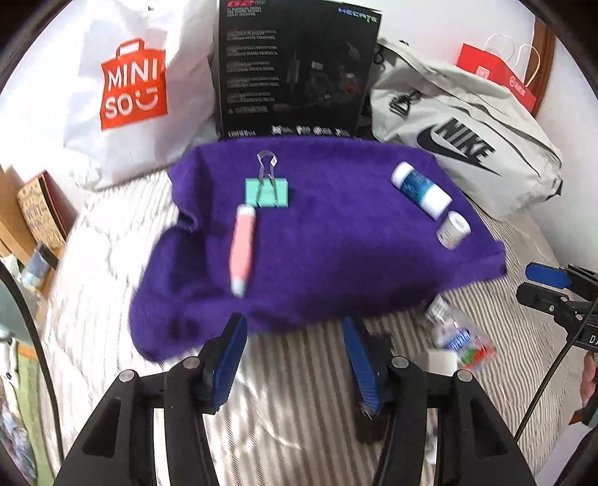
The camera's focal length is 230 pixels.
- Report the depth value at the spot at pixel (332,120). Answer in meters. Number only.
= 0.302
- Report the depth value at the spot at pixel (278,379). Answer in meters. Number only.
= 0.145
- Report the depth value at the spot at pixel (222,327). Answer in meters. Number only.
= 0.145
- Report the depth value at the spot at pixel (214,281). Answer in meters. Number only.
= 0.175
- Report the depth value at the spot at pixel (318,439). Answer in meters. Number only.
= 0.121
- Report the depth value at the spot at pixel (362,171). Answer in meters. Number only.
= 0.278
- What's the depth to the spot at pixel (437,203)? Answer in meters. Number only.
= 0.221
